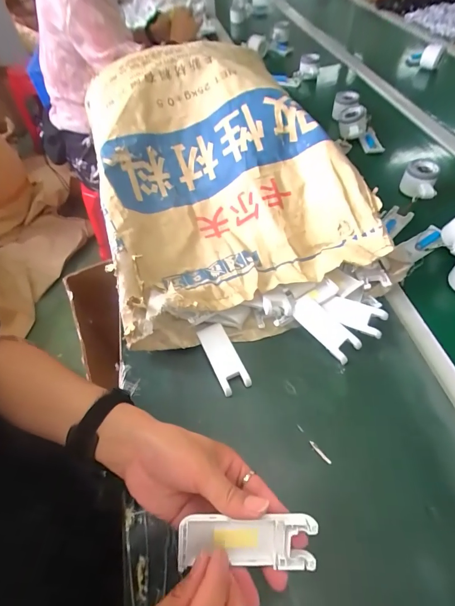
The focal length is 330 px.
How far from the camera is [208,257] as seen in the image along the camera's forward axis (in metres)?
0.545

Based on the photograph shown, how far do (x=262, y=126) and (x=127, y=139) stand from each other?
243 millimetres

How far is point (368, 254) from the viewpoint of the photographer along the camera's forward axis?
1.547 ft

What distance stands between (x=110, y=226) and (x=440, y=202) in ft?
1.968

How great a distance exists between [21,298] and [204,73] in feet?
4.829

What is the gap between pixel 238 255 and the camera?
53.3cm

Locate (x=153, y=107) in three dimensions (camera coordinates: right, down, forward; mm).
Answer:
(-149, -393, 663)

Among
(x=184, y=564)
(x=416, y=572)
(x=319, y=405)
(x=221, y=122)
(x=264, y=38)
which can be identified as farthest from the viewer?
(x=264, y=38)

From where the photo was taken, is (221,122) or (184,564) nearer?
(184,564)

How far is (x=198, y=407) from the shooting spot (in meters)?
0.435

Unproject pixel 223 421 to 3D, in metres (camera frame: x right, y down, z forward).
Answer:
(-0.005, 0.151, 0.420)

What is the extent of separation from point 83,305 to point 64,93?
694 mm

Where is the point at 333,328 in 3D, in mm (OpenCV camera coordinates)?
(149, 37, 467)

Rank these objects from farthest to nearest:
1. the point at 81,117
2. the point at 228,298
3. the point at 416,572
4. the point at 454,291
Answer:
the point at 81,117, the point at 454,291, the point at 228,298, the point at 416,572

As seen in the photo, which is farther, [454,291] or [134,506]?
[454,291]

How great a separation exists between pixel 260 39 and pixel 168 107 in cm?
102.0

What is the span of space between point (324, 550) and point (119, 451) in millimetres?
232

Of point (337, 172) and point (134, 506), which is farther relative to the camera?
point (337, 172)

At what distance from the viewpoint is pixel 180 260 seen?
53.1cm

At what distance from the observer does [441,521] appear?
338mm

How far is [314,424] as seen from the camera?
1.356ft

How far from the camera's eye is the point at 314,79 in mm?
1136

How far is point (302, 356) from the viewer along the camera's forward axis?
465 millimetres
